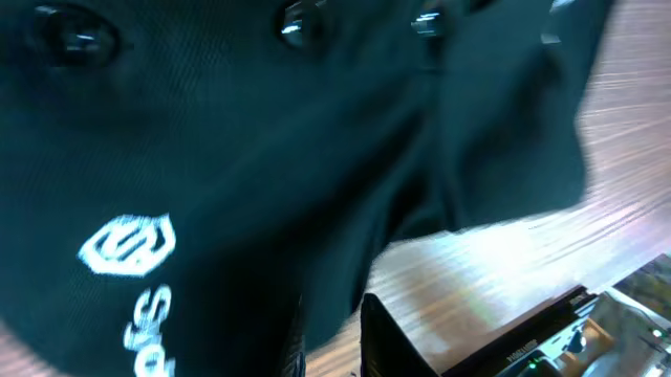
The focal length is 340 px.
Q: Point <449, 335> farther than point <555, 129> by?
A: 9.0 centimetres
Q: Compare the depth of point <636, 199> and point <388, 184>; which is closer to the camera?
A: point <388, 184>
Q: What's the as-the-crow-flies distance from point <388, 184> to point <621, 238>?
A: 40.2 centimetres
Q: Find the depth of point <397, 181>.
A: 15.9 centimetres
